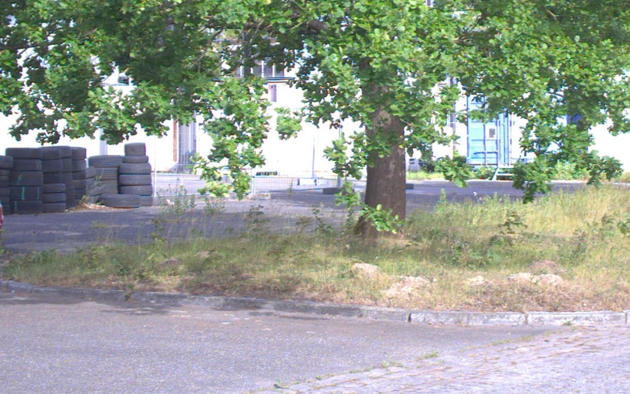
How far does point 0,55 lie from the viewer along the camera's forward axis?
55.4 feet

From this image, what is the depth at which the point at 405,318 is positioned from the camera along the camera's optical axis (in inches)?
602

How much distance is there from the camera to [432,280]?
16309 mm

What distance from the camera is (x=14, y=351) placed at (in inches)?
507

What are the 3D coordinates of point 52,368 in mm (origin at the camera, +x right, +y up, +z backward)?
(-1675, -1087, -11874)

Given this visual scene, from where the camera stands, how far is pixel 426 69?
13576 mm

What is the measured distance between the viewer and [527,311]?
1528cm

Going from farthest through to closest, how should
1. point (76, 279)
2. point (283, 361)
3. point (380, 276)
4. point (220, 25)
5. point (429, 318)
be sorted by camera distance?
point (76, 279), point (380, 276), point (429, 318), point (220, 25), point (283, 361)

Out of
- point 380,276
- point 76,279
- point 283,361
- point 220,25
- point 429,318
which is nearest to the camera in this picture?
point 283,361

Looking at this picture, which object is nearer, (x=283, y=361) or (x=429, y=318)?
(x=283, y=361)

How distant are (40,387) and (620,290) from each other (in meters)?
6.47

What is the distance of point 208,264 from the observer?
17.5m

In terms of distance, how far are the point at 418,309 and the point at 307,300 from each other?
1.13 meters

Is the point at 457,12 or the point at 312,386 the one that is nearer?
the point at 312,386

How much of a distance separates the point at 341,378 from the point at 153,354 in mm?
1585

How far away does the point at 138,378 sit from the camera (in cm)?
1157

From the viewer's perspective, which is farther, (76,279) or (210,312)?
(76,279)

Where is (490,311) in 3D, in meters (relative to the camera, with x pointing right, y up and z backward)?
(1.46, -0.94, -15.31)

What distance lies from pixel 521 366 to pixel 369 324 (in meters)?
2.60

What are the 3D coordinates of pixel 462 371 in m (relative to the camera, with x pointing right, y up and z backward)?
(0.99, -1.16, -12.35)

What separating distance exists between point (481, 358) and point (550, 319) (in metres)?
2.11

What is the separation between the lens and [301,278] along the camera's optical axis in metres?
16.6

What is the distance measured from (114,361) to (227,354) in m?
0.85
